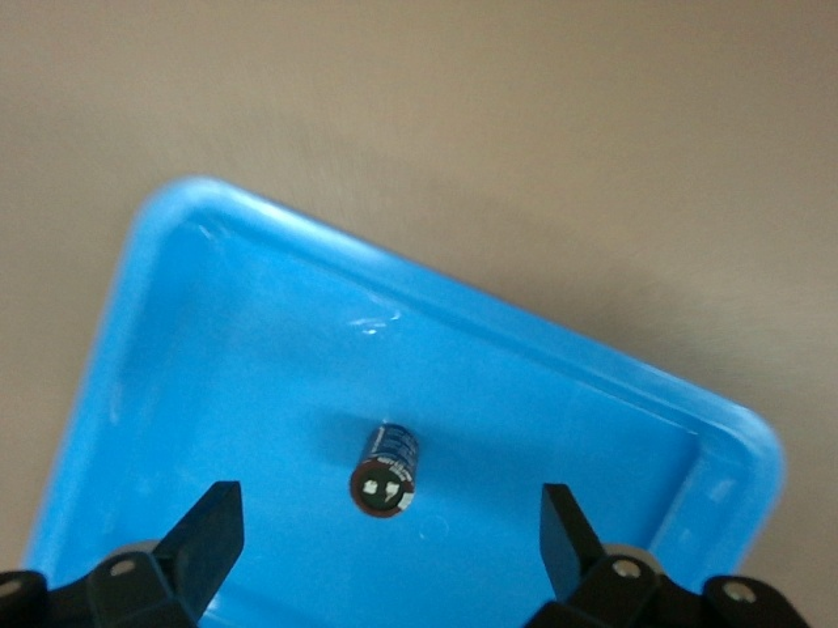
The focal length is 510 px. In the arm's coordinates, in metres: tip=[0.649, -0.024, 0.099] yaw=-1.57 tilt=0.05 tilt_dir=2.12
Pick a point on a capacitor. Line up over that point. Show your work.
Capacitor: pixel (382, 483)
Where the gripper would land: (412, 412)
Gap right in the picture ~ -0.011 m
Gap up in the picture ~ -0.018 m
Picture right, in the arm's axes = (cos(yaw), sin(yaw)) = (cos(-1.57), sin(-1.57)) = (0.001, -1.000)
Picture up, in the arm's axes = (-sin(yaw), cos(yaw)) = (1.000, 0.001)
Move = gap right * picture right + gap up * picture up = -0.011 * (0.001, -1.000) + (-0.018) * (1.000, 0.001) = (-0.018, 0.011) m
Target = tip + move = (0.649, -0.024) + (-0.018, 0.011) = (0.631, -0.013) m
Distance to move = sqrt((-0.018)**2 + 0.011**2) = 0.021 m
Lined up already (within 0.02 m)? 0.021 >= 0.02, so no
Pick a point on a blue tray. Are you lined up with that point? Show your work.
Blue tray: pixel (263, 336)
Where the gripper would land: (412, 412)
Gap right in the picture ~ -0.079 m
Gap up in the picture ~ 0.043 m
Picture right, in the arm's axes = (cos(yaw), sin(yaw)) = (cos(-1.57), sin(-1.57)) = (0.001, -1.000)
Picture up, in the arm's axes = (-sin(yaw), cos(yaw)) = (1.000, 0.001)
Move = gap right * picture right + gap up * picture up = -0.079 * (0.001, -1.000) + 0.043 * (1.000, 0.001) = (0.043, 0.079) m
Target = tip + move = (0.649, -0.024) + (0.043, 0.079) = (0.692, 0.055) m
Distance to move = sqrt(0.043**2 + 0.079**2) = 0.090 m
Lined up (within 0.02 m)? 0.090 >= 0.02, so no
